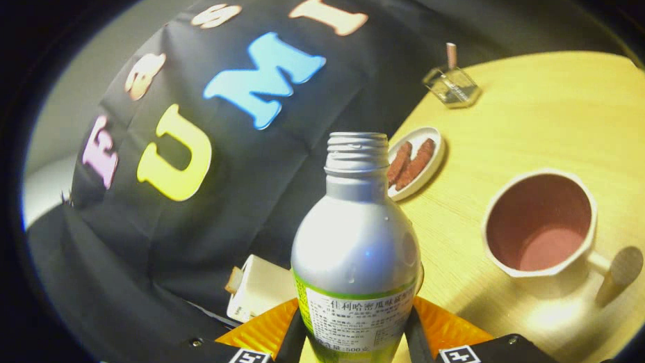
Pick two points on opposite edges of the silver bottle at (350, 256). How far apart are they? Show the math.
Actual size ~ 5.7 cm
Endpoints: (292, 270), (417, 242)
Size in pixels = sqrt((417 - 292)**2 + (270 - 242)**2) = 128 px
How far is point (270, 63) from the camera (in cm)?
55.6
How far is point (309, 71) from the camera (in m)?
0.596
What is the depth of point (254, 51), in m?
0.528
